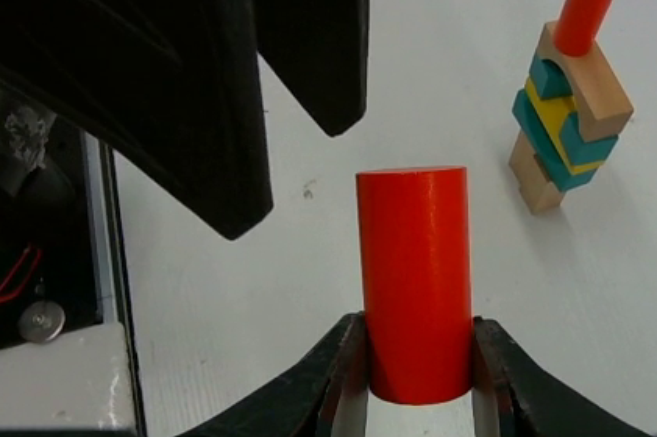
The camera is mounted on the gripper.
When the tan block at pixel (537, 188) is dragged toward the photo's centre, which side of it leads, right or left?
left
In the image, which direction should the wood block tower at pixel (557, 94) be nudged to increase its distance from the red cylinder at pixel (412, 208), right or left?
right
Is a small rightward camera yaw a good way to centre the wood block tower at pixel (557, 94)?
yes
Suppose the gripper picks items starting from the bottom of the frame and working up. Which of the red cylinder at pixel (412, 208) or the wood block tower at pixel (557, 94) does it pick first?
the red cylinder
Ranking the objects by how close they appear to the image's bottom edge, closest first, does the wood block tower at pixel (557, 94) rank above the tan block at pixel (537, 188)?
no
